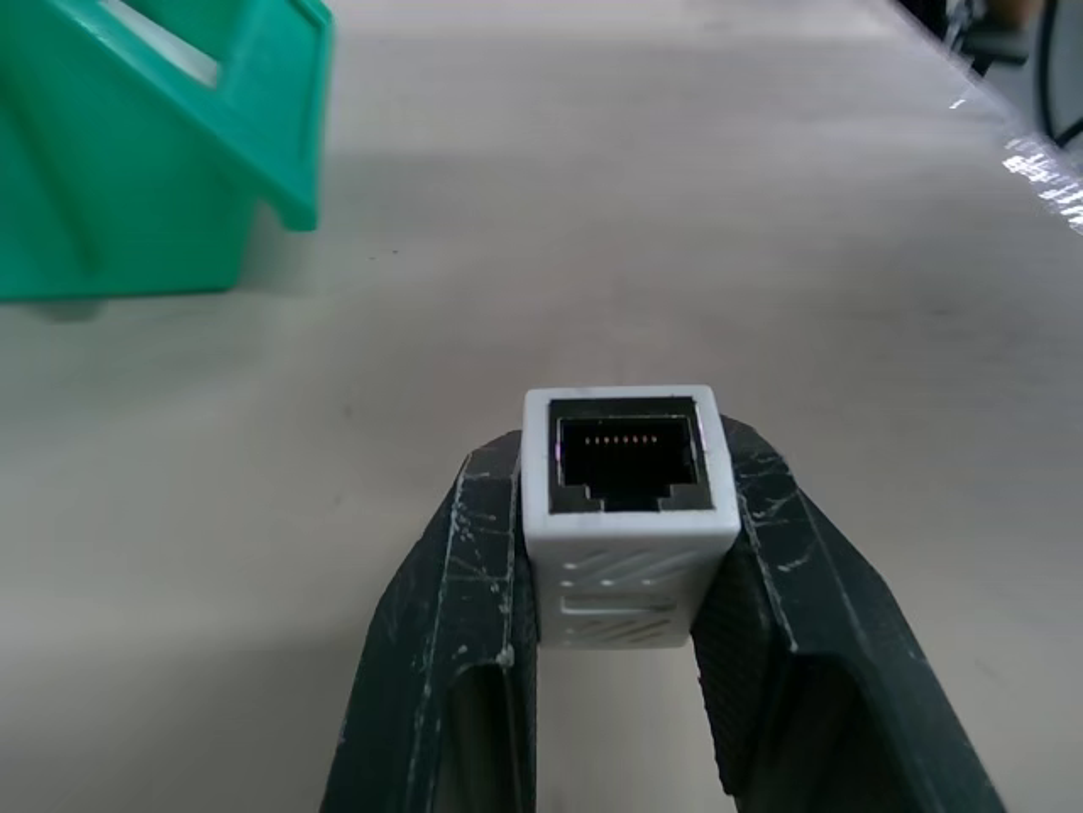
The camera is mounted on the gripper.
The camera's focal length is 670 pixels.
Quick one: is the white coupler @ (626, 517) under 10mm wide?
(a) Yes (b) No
(b) No
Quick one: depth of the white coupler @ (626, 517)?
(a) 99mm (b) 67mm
(b) 67mm
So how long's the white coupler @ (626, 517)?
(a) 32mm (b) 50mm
(a) 32mm
